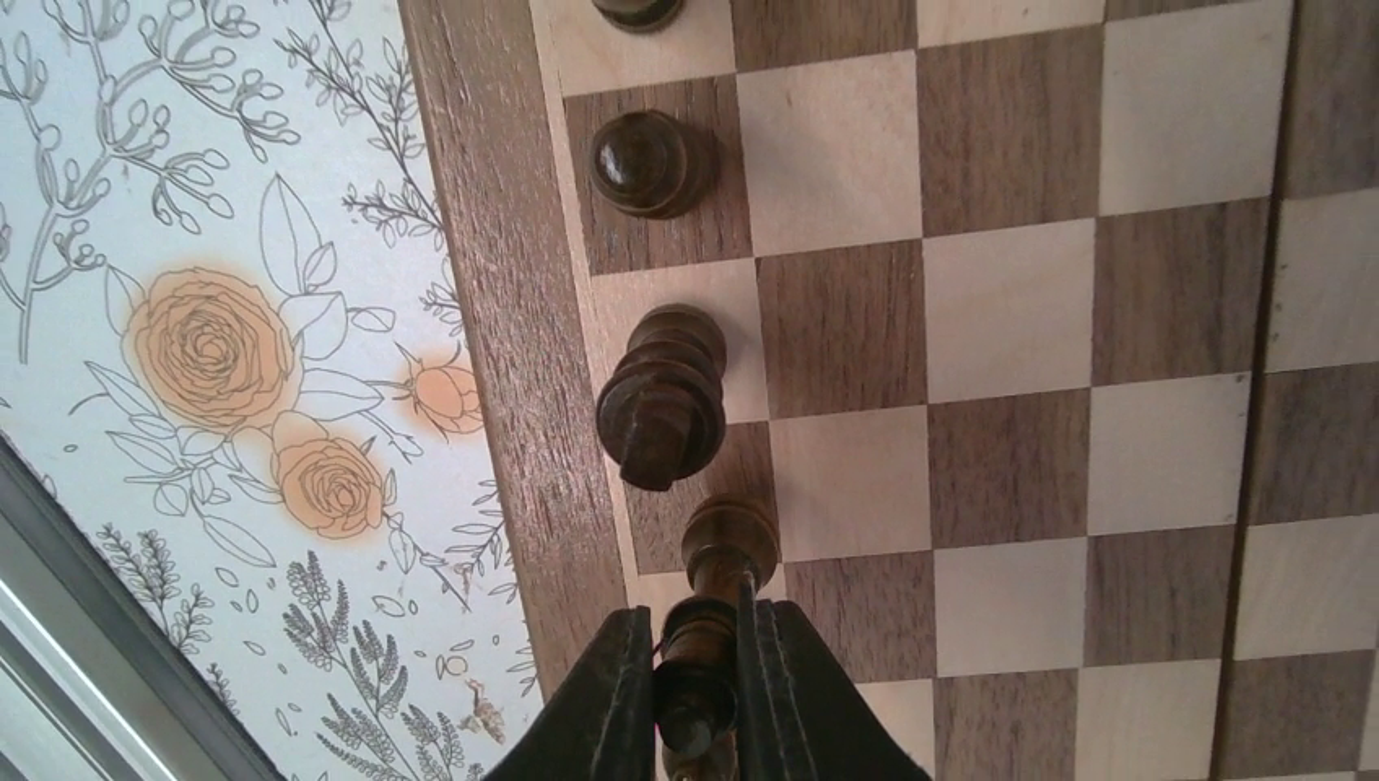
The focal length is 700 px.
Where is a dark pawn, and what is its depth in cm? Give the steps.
Position in the image: (652, 158)
Edge pixels: (628, 213), (672, 117)
Size in the image = sqrt((672 - 628)^2 + (213 - 117)^2) = 106 px
True size ≈ 1.3 cm
Depth = focal length * true size / size in the image = 700 * 1.3 / 106 = 8.6 cm
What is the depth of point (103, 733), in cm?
19.0
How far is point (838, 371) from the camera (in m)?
0.13
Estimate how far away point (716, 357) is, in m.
0.12
